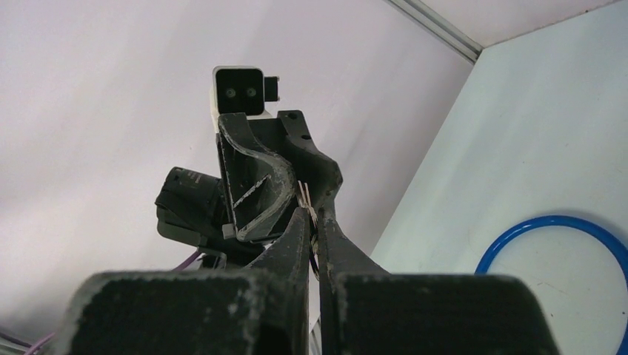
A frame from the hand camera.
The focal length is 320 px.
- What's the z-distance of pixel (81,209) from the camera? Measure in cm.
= 64.3
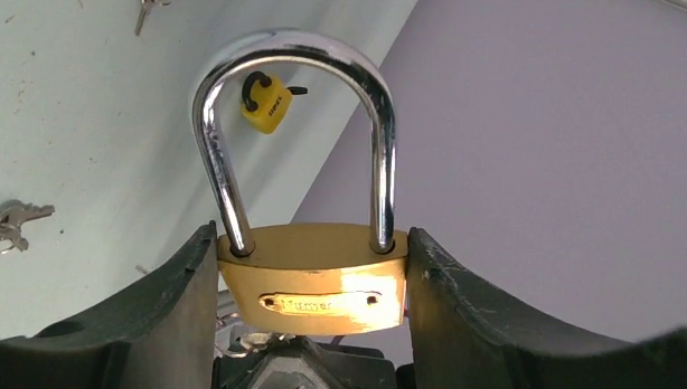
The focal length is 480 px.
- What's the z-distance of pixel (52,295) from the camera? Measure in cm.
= 34.9
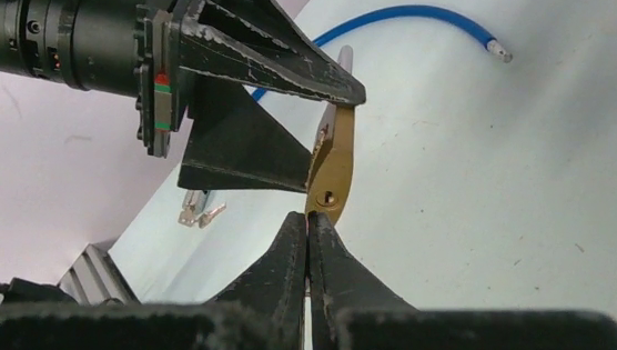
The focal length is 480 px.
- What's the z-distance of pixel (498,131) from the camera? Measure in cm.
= 37.9
